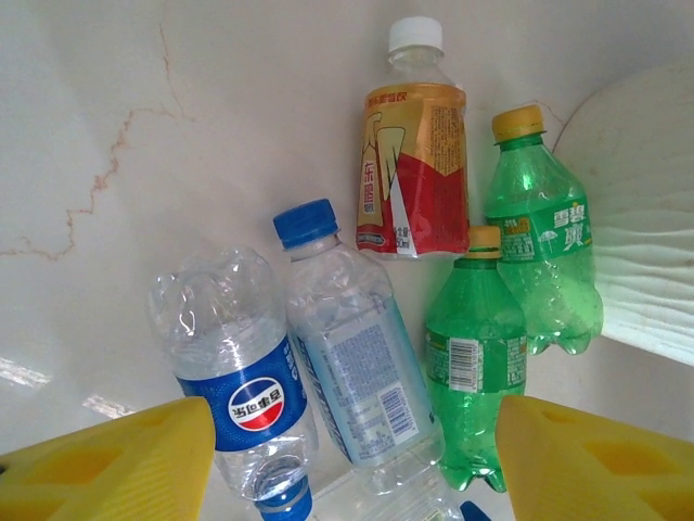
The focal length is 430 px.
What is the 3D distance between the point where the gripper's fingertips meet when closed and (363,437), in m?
0.140

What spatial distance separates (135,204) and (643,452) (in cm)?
23.0

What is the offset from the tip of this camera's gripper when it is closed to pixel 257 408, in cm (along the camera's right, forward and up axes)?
(-4.3, 10.3, -3.4)

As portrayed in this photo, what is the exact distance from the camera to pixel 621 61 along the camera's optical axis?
0.341m

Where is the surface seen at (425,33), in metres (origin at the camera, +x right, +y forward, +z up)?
(0.043, 0.233, 0.124)

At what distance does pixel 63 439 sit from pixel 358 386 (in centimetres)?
15.8

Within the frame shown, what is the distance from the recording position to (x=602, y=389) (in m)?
0.362

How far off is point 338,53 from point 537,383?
0.923 feet

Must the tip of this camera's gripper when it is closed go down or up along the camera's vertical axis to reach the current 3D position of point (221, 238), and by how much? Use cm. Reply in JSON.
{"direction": "up", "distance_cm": 4.7}

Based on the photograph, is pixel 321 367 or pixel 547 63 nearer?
pixel 321 367

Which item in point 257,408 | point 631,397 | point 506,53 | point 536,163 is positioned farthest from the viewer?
point 631,397

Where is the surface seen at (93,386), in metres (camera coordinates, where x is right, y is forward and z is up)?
(-0.133, 0.221, -0.067)

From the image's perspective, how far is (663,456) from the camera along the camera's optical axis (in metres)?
0.065

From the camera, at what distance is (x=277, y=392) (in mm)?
201

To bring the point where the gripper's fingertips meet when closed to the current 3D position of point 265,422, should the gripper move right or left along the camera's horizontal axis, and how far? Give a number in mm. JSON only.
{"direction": "left", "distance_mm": 40}

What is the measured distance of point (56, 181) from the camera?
209mm

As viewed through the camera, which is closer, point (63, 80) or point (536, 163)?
point (63, 80)

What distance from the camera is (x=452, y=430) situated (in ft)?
0.847

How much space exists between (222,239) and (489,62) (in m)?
0.219

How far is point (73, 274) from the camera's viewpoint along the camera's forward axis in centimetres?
21.4

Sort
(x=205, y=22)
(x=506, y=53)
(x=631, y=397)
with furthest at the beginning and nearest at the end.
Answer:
(x=631, y=397) > (x=506, y=53) > (x=205, y=22)

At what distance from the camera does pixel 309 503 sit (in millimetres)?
242

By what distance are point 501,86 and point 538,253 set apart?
12.7 cm

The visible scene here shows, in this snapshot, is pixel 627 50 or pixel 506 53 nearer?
pixel 506 53

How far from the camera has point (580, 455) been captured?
6.6 centimetres

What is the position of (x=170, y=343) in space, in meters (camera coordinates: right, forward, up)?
(-0.079, 0.190, -0.037)

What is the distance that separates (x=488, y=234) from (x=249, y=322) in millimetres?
150
